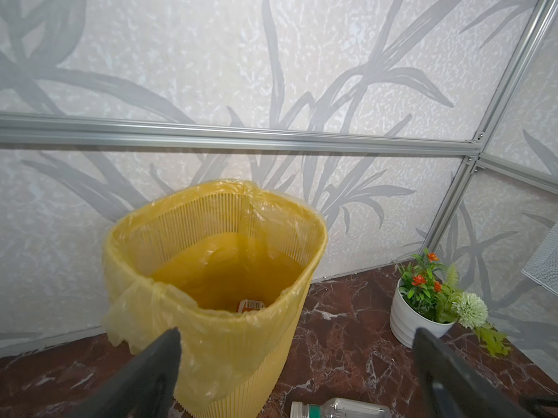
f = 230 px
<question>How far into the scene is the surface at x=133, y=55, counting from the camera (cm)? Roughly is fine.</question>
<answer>34 centimeters</answer>
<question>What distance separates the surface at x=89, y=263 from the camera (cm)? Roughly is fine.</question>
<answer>47 centimeters</answer>
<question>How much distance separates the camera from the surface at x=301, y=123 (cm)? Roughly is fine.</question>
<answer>47 centimeters</answer>
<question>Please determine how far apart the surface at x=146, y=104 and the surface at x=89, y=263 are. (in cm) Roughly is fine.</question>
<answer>30 centimeters</answer>
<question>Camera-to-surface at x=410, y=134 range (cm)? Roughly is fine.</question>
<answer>57 centimeters</answer>
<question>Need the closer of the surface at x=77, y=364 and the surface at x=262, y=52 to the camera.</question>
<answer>The surface at x=262, y=52</answer>
